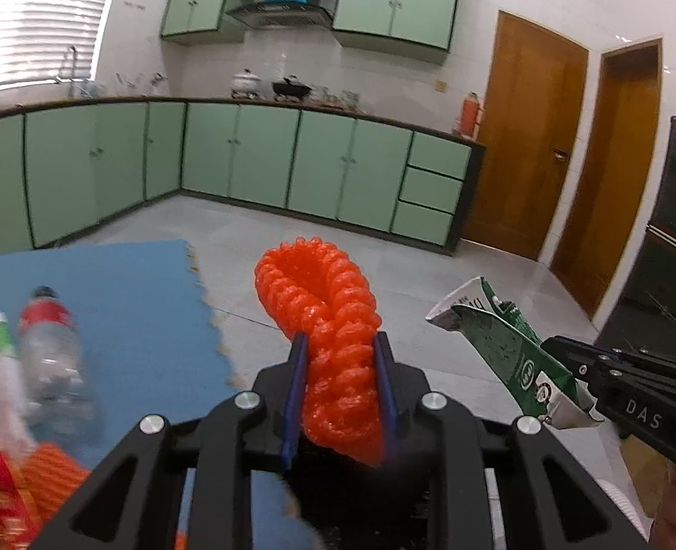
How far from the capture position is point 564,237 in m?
2.162

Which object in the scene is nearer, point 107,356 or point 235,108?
point 107,356

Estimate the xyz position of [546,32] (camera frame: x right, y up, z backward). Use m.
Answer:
(1.723, 1.999, -1.598)

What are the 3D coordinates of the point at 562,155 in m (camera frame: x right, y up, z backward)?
(1.892, 0.996, -2.039)

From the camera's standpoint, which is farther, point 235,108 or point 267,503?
point 235,108

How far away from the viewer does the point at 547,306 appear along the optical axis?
1644 millimetres

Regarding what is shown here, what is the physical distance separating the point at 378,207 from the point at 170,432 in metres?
2.038

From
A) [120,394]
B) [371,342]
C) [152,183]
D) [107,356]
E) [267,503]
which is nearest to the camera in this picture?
[371,342]

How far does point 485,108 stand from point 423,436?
2.657 metres

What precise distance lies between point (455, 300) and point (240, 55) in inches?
114.91

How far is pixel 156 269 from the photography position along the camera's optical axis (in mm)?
339

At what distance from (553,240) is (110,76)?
12.568 feet

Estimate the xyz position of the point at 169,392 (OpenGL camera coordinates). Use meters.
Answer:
(-0.126, -0.088, -0.201)

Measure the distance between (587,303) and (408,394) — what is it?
237.4 cm

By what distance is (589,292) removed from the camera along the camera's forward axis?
171.1 cm

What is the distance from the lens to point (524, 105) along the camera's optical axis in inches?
77.21

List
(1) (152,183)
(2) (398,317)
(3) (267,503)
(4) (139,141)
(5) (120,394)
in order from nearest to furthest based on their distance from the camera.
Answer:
(3) (267,503)
(5) (120,394)
(2) (398,317)
(4) (139,141)
(1) (152,183)

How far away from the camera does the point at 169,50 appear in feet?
6.549

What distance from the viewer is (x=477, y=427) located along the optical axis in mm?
66

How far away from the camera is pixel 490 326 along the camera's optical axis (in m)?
0.200

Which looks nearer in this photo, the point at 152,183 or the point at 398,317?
the point at 398,317

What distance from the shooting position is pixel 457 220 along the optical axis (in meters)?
1.943

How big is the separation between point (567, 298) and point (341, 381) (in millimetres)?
2382
